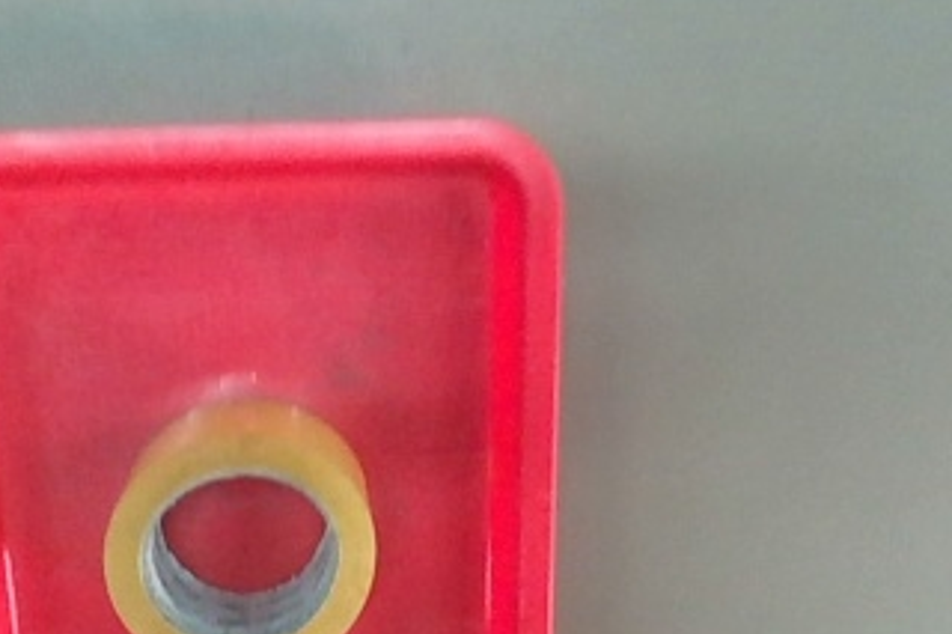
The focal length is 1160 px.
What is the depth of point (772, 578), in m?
0.54
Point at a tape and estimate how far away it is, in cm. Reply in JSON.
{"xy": [215, 632], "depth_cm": 49.2}
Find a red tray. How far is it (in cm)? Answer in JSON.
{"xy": [111, 284], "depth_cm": 48.8}
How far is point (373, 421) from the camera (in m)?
0.51
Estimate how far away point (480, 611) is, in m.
0.54
